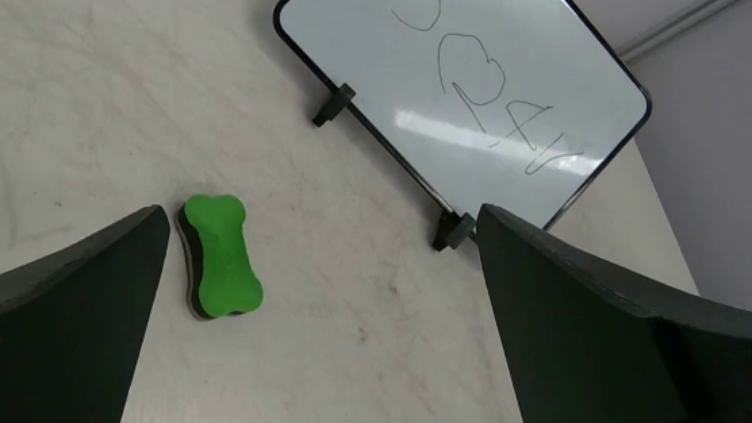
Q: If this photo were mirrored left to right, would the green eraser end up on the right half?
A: yes
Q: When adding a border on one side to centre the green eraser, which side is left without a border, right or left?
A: right
